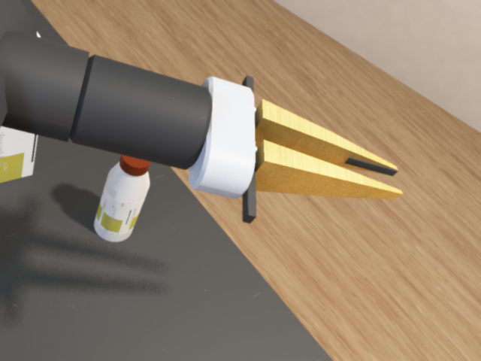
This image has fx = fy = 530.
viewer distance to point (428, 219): 1971 millimetres.
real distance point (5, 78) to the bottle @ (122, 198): 267 millimetres.
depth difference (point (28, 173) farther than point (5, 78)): 323 millimetres.
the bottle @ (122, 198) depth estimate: 542 millimetres.
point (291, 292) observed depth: 1518 millimetres.
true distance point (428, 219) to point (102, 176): 1587 millimetres.
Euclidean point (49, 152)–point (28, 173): 46 millimetres.
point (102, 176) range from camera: 651 millimetres.
